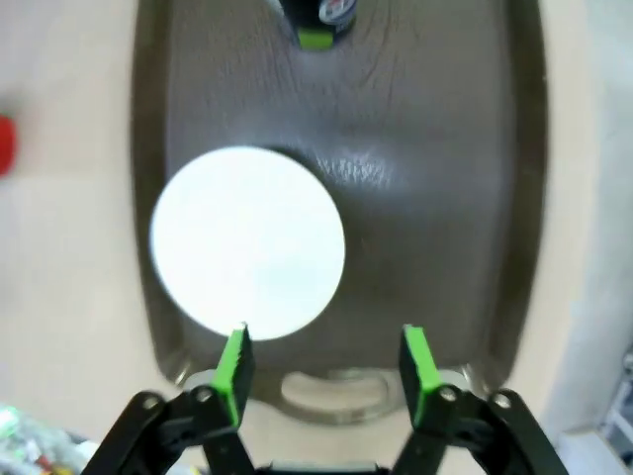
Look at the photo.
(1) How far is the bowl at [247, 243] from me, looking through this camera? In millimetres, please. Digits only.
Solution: 198
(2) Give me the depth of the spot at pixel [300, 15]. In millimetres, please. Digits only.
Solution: 156
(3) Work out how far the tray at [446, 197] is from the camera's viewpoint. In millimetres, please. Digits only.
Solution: 237
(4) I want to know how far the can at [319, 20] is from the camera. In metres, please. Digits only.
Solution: 0.162
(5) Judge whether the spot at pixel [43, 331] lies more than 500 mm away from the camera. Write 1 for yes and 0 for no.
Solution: 0
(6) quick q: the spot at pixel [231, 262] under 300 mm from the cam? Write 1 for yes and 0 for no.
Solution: 1
